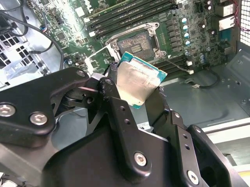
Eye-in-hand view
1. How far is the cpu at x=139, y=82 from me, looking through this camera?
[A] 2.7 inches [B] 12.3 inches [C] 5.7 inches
C
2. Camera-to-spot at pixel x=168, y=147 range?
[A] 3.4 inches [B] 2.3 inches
A
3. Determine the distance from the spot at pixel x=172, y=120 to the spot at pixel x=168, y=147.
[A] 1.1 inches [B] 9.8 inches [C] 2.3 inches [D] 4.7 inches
A
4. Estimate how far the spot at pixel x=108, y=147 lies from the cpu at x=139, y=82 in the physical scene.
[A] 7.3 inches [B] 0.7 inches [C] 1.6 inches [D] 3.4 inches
D
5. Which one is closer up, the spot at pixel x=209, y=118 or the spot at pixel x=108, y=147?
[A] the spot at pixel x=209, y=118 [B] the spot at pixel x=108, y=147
B
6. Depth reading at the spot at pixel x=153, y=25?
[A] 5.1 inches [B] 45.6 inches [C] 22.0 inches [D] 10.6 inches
D
